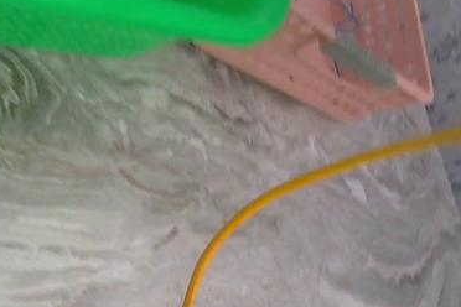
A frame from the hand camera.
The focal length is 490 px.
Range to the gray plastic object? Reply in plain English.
The camera is 13 inches from the gray plastic object.
